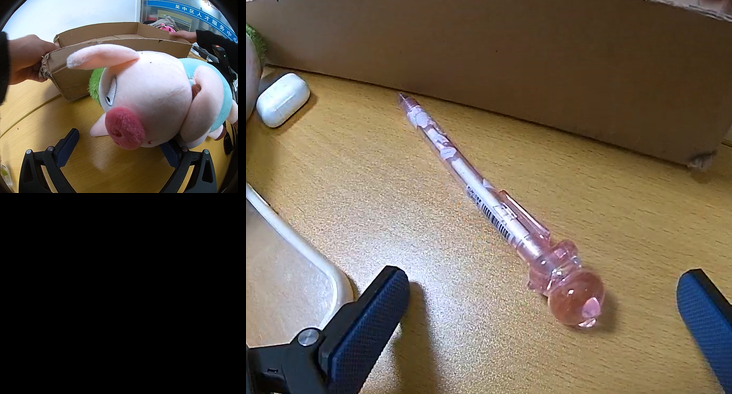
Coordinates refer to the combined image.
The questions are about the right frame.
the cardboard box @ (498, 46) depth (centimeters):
12.2
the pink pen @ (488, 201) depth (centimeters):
12.5
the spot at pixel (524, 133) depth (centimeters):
15.4
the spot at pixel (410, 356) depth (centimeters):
10.5
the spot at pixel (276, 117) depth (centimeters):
18.5
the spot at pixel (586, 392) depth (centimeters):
8.9
